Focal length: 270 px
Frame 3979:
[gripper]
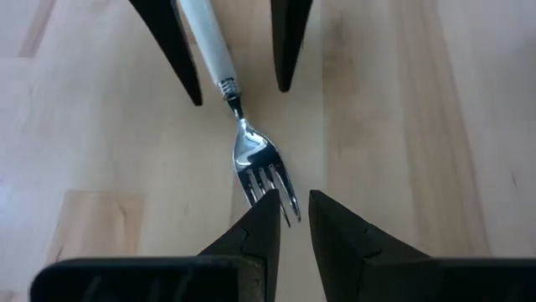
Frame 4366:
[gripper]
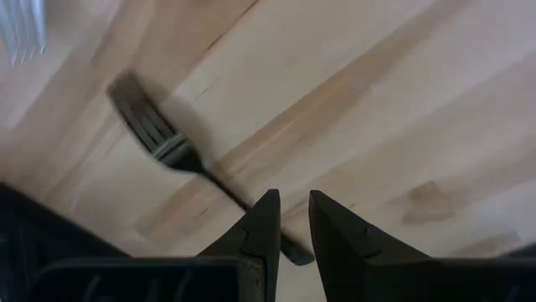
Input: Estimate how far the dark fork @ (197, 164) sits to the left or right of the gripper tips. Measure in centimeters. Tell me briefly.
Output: Approximately 5.2 centimeters left.
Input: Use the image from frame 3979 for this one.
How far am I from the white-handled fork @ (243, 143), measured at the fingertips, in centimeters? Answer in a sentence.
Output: I estimate 5.0 centimeters.
